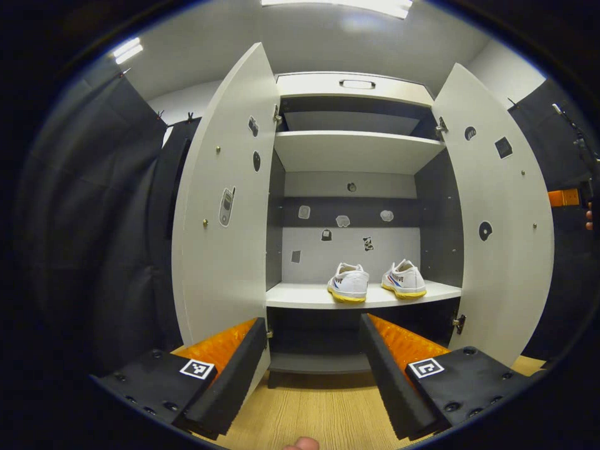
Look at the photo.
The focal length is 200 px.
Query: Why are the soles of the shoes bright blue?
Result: They aren't blue; they're yellow.
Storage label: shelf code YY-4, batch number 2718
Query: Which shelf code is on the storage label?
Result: YY-4
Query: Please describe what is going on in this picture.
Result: A wide-angle view shows a pale cabinet with both doors swung open and a pair of sports shoes resting on one of its shelves. Two black and orange gripper jaws reach in from the bottom of the view. Dark fabric hangs at the left side, and the floor looks like light wood.
Query: what is distance between the spot at pixel (409, 280) and the top drawer seen at (354, 84)
Result: Best guess: 64.9 centimetres.
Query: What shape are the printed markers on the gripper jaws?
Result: The printed markers are square.
Query: Which one's nearer, the spot at pixel (440, 133) or the spot at pixel (325, 185)?
Result: That's the spot at pixel (440, 133).
Query: What's the z-distance of the top drawer seen at (354, 84) from the camera?
Result: Looks like 46.2 centimetres.
Query: What's the range from the camera to the spot at pixel (409, 280)?
Result: Around 37.5 centimetres.
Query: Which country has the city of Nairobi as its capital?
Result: Kenya
